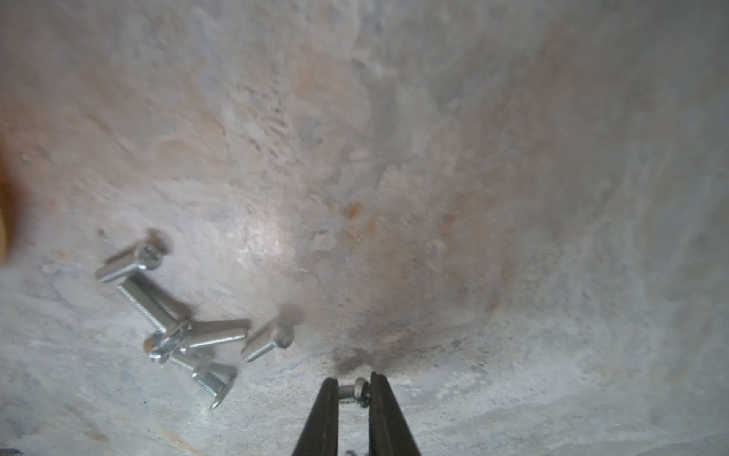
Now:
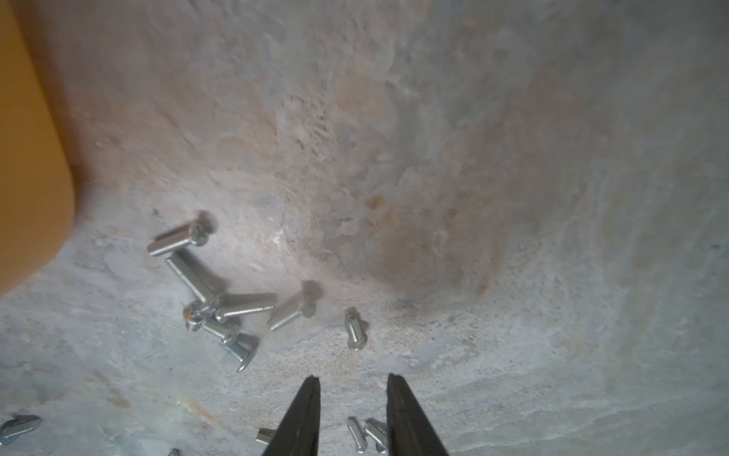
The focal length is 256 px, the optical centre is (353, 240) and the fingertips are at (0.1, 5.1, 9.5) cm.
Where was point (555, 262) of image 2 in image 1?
[582, 273]
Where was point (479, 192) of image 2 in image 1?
[481, 193]
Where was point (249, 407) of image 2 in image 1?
[235, 441]
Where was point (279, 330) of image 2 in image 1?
[256, 360]
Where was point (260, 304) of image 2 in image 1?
[230, 333]
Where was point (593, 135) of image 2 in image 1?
[627, 114]
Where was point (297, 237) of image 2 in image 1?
[265, 255]
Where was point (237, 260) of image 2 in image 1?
[200, 283]
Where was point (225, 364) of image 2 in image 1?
[203, 396]
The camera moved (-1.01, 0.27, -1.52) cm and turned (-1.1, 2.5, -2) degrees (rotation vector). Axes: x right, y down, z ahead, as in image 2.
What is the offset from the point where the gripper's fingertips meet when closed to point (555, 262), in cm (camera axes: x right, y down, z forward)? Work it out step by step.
Same point in image 1: (582, 273)
Lens distortion: small
With the camera's turn undone = (582, 273) rotated by (1.1, -2.5, 2) degrees = (561, 274)
Disparity in y = 274 − 262 = 12 px
Pixels from centre = 274 − 240 = 34 px
Depth = (focal length × move down − pixels from centre × move ahead) / disparity = (256 × 0.27 − 34 × (-1.52)) / 12 = (69.12 − (-51.68)) / 12 = 120.8 / 12 = 10.1 cm
Right of the camera = (x − centre x) × depth / focal length = (555 − 353) × 10.1 / 256 = 8.0 cm
Down from the camera = (y − centre y) × depth / focal length = (262 − 240) × 10.1 / 256 = 0.9 cm
From the fingertips = (right, down, depth) − fingertips = (8.0, 0.9, 10.1) − (0.1, 5.1, 9.5) = (7.9, -4.2, 0.6) cm
If I closed now, would that point be between the fingertips? no
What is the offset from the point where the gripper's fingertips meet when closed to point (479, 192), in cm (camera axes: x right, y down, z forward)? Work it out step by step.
Same point in image 1: (481, 193)
Lens distortion: small
With the camera's turn undone = (481, 193) rotated by (1.1, -2.5, 2) degrees = (469, 193)
Disparity in x = 469 − 479 = -10 px
Pixels from centre = 469 − 353 = 116 px
Depth = (focal length × move right − pixels from centre × move ahead) / disparity = (256 × (-1.01) − 116 × (-1.52)) / (-10) = (-258.56 − (-176.32)) / (-10) = -82.24 / (-10) = 8.2 cm
Right of the camera = (x − centre x) × depth / focal length = (479 − 353) × 8.2 / 256 = 4.0 cm
Down from the camera = (y − centre y) × depth / focal length = (192 − 240) × 8.2 / 256 = -1.5 cm
From the fingertips = (right, down, depth) − fingertips = (4.0, -1.5, 8.2) − (0.1, 5.1, 9.5) = (3.9, -6.6, -1.3) cm
If I closed now, would that point be between the fingertips? no
